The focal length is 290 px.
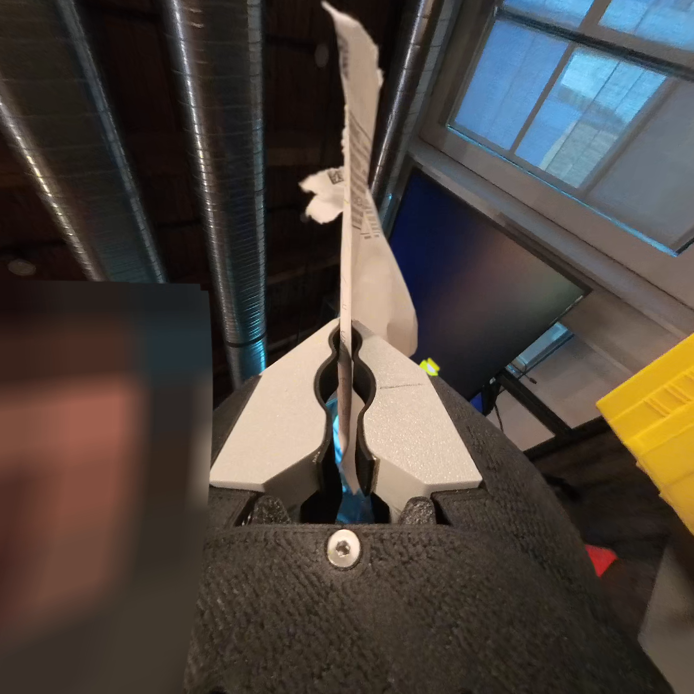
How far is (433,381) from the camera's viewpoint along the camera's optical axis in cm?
9.3

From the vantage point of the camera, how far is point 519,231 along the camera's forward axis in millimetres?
2244

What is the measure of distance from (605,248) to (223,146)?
2.661 meters

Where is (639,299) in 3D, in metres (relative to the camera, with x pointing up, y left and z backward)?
(0.300, -1.831, -1.822)

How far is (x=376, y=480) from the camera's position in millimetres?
72

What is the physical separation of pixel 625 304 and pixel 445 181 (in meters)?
1.625

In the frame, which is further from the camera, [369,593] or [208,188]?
[208,188]

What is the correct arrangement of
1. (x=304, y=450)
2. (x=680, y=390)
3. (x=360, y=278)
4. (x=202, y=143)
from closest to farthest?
(x=304, y=450), (x=360, y=278), (x=680, y=390), (x=202, y=143)

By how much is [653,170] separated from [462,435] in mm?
2852

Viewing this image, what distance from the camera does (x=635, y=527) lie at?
4.499 ft

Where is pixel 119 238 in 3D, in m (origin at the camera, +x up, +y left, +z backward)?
(0.668, 1.397, -1.785)

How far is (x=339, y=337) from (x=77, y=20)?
6.496 feet

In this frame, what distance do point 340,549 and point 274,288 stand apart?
12.586 feet

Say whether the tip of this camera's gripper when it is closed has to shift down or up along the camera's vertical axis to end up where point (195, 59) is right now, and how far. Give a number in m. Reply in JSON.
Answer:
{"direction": "up", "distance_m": 1.328}

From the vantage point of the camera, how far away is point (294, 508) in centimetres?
7.3

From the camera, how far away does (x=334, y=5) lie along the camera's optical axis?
201.2 centimetres

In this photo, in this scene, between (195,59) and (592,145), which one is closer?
(195,59)

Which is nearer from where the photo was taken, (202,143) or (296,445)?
(296,445)

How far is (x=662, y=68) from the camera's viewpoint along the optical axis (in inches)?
66.74

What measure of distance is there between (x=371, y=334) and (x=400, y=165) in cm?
288.5

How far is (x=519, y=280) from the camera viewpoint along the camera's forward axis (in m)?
1.240

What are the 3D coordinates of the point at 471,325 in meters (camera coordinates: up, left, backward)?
(0.112, -0.645, -1.512)

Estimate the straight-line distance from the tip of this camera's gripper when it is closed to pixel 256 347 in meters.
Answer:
3.241

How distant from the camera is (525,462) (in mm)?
69

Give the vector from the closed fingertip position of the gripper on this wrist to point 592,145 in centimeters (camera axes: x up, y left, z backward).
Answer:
(139.3, -171.4, -187.5)

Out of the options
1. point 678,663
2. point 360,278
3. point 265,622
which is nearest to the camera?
point 265,622

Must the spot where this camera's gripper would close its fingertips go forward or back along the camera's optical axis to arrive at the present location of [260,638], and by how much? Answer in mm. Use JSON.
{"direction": "back", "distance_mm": 112}
